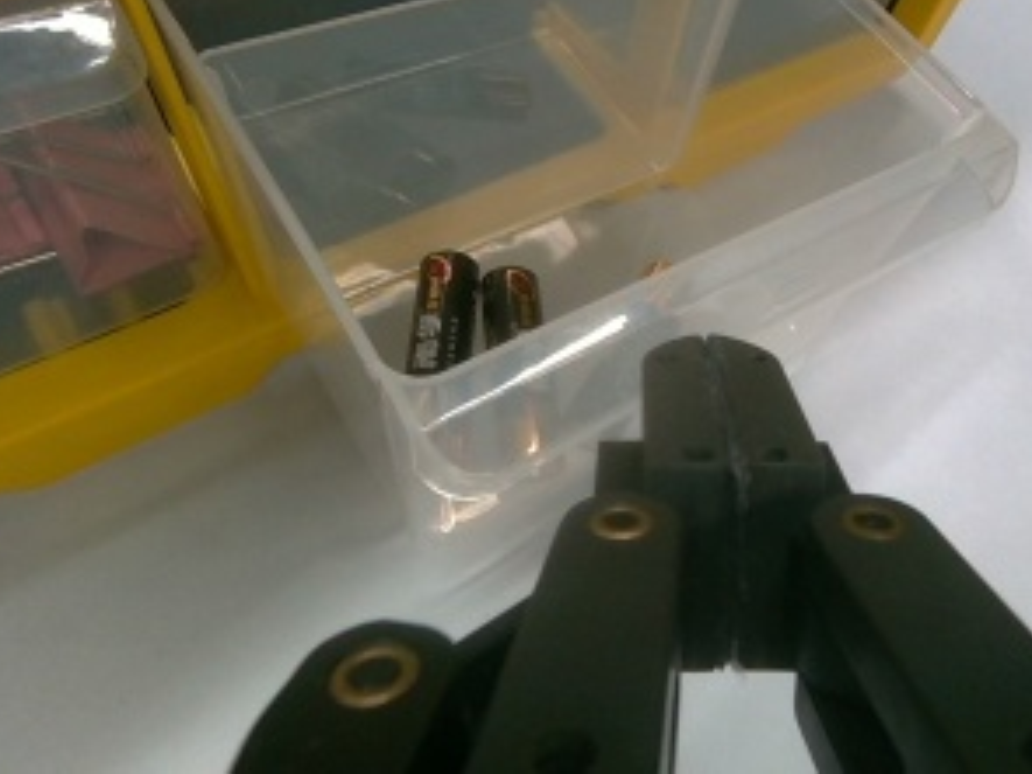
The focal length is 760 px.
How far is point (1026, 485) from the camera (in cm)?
22.2
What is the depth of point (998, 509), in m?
0.217
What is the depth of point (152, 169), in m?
0.145
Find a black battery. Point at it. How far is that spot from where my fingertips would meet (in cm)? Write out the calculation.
Where the fingertips would meet: at (694, 404), depth: about 11.4 cm
Black battery: at (509, 285), depth: about 18.0 cm
Ahead = object depth - fingertip depth = 18.0 - 11.4 = 6.6 cm
Right of the fingertips: about -3.8 cm
Down from the fingertips: about -2.4 cm
Total distance = sqrt(ahead^2 + right^2 + down^2) = sqrt(6.6^2 + (-3.8)^2 + (-2.4)^2) = 8.0 cm
